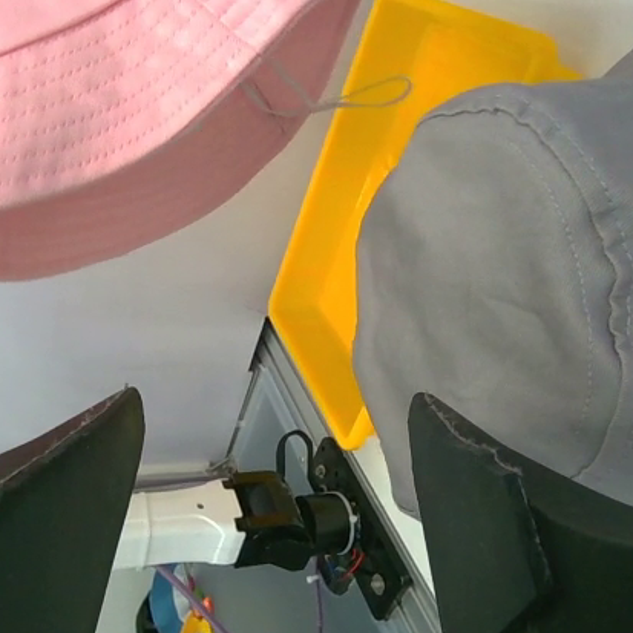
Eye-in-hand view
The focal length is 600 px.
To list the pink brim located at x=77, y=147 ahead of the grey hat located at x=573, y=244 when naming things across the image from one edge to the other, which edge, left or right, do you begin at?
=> left
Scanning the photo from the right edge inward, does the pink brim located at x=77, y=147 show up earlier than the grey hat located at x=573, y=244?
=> no
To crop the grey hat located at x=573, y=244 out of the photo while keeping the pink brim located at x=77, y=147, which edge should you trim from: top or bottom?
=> bottom
